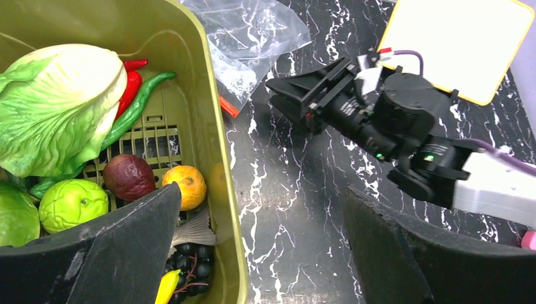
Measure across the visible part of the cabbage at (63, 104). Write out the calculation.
Physical size: about 14.6 cm
Edges: (63, 44), (63, 173)
Apparent size = 173 - 44 = 129 px
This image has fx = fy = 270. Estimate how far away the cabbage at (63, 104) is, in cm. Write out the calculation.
Distance from the camera = focal length * physical size / apparent size = 270 * 14.6 / 129 = 30.6 cm
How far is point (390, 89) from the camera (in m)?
0.300
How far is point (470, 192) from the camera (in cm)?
29.3
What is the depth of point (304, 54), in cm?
55.1
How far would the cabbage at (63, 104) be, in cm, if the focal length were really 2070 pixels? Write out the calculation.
Distance from the camera = focal length * physical size / apparent size = 2070 * 14.6 / 129 = 234.3 cm
